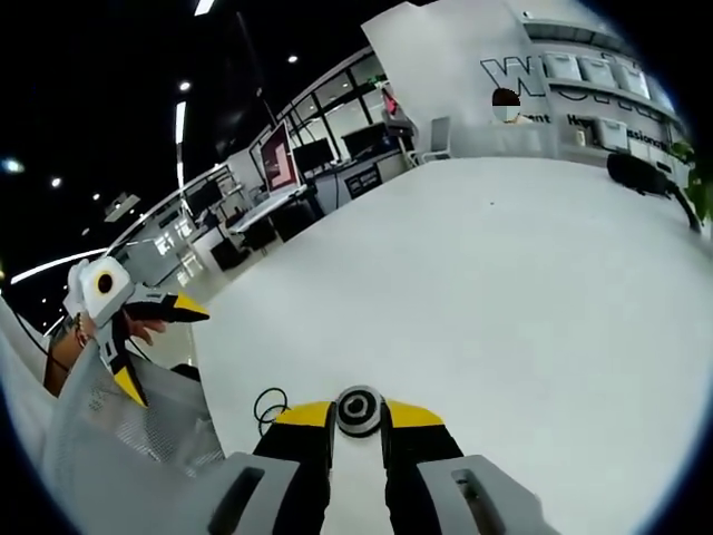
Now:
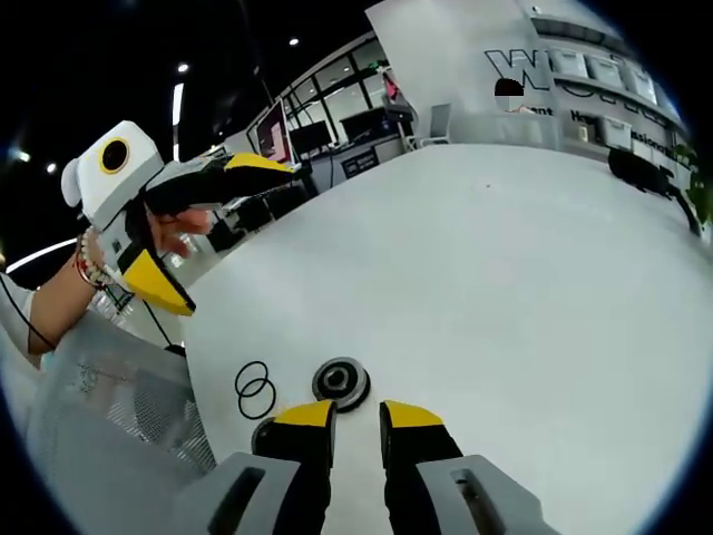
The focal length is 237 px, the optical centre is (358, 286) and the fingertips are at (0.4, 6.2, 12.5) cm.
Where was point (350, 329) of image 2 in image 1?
[360, 349]
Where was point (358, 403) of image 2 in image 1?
[376, 428]
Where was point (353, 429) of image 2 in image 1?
[371, 452]
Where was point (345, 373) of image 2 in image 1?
[365, 401]
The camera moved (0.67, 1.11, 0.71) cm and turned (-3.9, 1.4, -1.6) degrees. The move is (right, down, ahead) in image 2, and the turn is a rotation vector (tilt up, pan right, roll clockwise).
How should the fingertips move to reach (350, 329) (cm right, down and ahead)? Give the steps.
Same point in image 1: (360, 349)
Lens distortion: small
Without the rotation = (360, 349) rotated by (3.9, -1.4, 1.6) degrees = (353, 332)
Parallax in x = 353 - 350 = 3 px, too small to triangulate
Estimated depth ~ 22.4 cm
Right of the camera = (x - centre x) * depth / focal length = (350 - 358) * 22.4 / 237 = -0.8 cm
Down from the camera = (y - centre y) * depth / focal length = (329 - 286) * 22.4 / 237 = 4.1 cm
From the fingertips = (right, down, depth) - fingertips = (-0.8, 4.1, 22.4) - (0.4, 6.2, 12.5) = (-1.2, -2.1, 9.9) cm
Between the fingers? no
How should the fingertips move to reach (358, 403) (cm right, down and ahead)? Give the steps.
Same point in image 1: (376, 428)
Lens distortion: too large to triangulate
Estimated depth ~ 15.2 cm
Right of the camera ~ 0.0 cm
Down from the camera ~ 8.2 cm
From the fingertips = (right, down, depth) - fingertips = (0.0, 8.2, 15.2) - (0.4, 6.2, 12.5) = (-0.4, 2.0, 2.7) cm
Between the fingers? no
